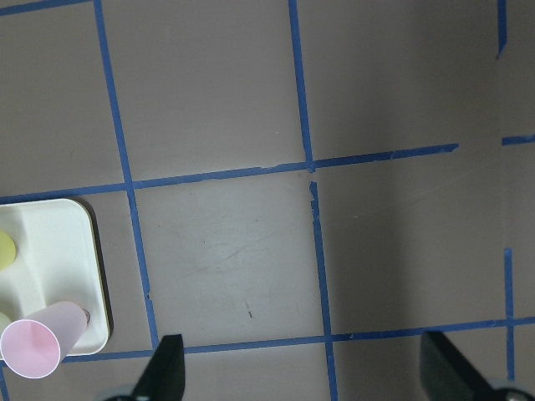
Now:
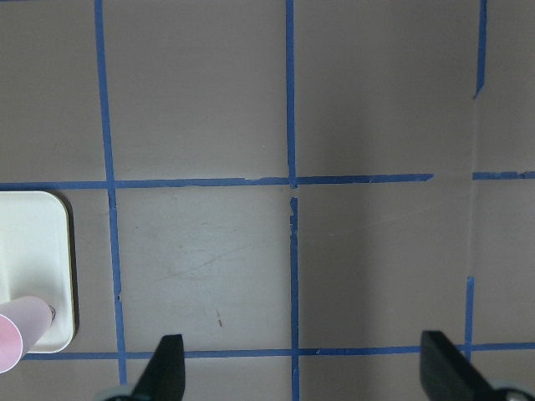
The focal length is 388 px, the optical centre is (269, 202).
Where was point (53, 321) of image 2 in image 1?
[88, 323]
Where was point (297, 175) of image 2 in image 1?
[314, 158]
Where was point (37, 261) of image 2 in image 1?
[67, 267]
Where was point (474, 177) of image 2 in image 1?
[504, 142]
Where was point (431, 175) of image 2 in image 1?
[457, 145]
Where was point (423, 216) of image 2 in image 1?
[451, 189]
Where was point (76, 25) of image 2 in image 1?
[79, 30]
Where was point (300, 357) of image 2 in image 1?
[334, 344]
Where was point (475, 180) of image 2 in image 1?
[505, 145]
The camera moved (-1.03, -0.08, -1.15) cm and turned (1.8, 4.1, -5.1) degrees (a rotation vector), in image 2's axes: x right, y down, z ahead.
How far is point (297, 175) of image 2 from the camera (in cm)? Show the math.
Same point in image 1: (314, 158)
Lens distortion: small
Corrected for the turn = (314, 158) rotated by (-1.8, -4.1, 5.1) degrees = (289, 173)
Shift in x = 289 - 297 = -8 px, too small to triangulate
Estimated depth ≈ 50.9 cm
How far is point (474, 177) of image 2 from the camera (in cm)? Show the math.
Same point in image 1: (504, 142)
Lens distortion: small
Corrected for the turn = (504, 142) rotated by (-1.8, -4.1, 5.1) degrees = (470, 176)
Shift in x = 470 - 474 = -4 px, too small to triangulate
Estimated depth ≈ 51.2 cm
